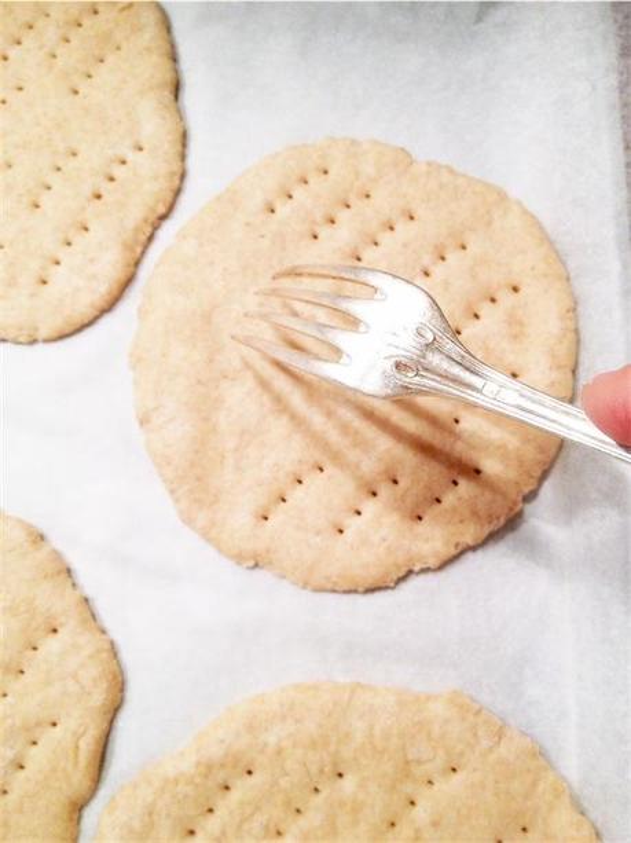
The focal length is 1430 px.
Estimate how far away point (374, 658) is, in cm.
47.7
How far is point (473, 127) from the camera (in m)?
0.52
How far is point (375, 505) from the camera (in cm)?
48.1
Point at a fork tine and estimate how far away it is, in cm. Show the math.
Position in the image: (322, 299)
Edge pixels: (256, 290), (364, 308)
Size in the image = √((364 − 256)² + (308 − 290)²) = 109 px
Actual size ≈ 3.6 cm
Distance from the camera = focal length × actual size ÷ size in the image = 1430 × 3.6 ÷ 109 = 47.2 cm
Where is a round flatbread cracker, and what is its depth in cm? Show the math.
Position in the image: (330, 438)
Edge pixels: (239, 561), (454, 173)
Size in the image = √((454 − 239)² + (561 − 173)²) = 444 px
Actual size ≈ 15.2 cm
Distance from the camera = focal length × actual size ÷ size in the image = 1430 × 15.2 ÷ 444 = 49.0 cm
